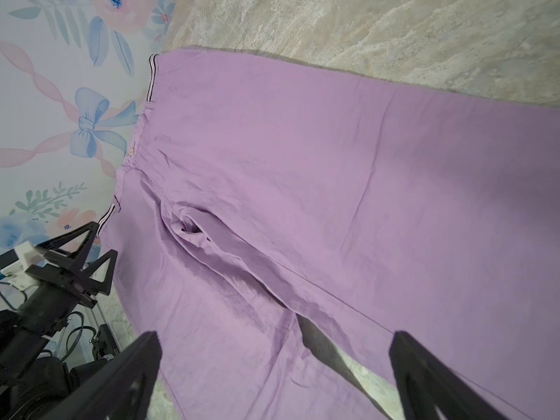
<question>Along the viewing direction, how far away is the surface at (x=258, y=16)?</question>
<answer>348mm</answer>
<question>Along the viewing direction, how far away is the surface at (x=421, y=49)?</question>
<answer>216mm</answer>
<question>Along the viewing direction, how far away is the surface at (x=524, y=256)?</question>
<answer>160mm</answer>
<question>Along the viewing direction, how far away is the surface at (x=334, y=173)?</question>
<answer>248mm</answer>
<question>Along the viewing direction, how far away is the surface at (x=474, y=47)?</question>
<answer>193mm</answer>
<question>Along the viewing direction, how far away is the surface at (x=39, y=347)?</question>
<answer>322mm</answer>
